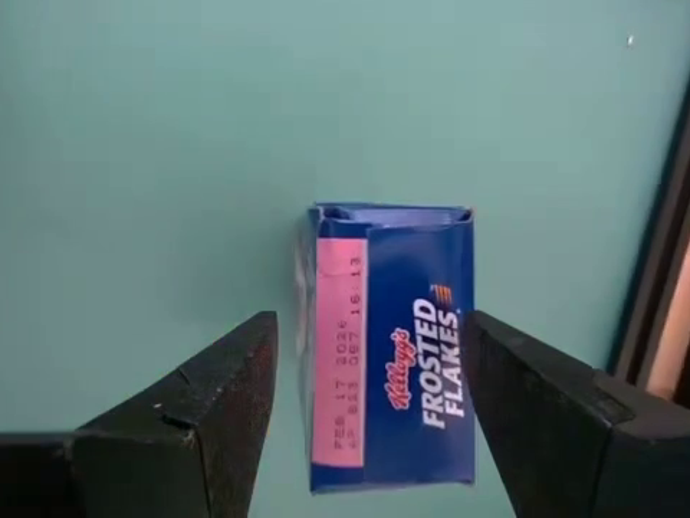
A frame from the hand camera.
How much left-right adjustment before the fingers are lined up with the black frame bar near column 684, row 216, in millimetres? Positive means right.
168
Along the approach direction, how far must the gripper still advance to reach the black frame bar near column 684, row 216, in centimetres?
13.5
